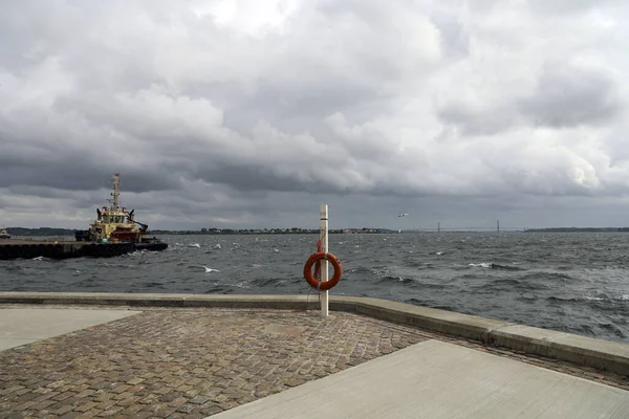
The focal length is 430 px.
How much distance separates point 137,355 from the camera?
5.02 m

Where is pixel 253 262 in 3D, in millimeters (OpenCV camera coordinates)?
(-5918, 5108, 41562)

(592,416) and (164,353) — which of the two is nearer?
(592,416)

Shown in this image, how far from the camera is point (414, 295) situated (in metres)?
18.5

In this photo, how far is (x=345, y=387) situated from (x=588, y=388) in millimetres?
2222

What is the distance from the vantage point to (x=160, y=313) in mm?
7508

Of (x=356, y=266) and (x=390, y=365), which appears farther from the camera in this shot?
(x=356, y=266)

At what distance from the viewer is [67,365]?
471 cm

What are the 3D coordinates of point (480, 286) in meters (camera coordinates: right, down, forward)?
(8.29, 3.84, 21.48)

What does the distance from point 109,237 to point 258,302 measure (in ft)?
171

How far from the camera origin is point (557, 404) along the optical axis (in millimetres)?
3598

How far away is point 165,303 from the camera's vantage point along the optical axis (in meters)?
8.27

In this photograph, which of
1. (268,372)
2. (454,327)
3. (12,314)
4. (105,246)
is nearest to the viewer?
(268,372)

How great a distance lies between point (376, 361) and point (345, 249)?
63.5 m

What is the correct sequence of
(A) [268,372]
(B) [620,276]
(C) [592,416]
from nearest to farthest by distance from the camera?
(C) [592,416]
(A) [268,372]
(B) [620,276]

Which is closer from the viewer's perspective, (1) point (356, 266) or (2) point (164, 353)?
(2) point (164, 353)

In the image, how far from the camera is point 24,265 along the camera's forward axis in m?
39.2

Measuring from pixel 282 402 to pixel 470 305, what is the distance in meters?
14.2

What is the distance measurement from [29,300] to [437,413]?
867cm

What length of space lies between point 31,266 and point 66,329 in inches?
1514

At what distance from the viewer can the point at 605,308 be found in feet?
51.8

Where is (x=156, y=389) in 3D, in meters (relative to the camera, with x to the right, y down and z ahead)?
(-1.46, 1.67, 4.00)

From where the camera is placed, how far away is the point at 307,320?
271 inches
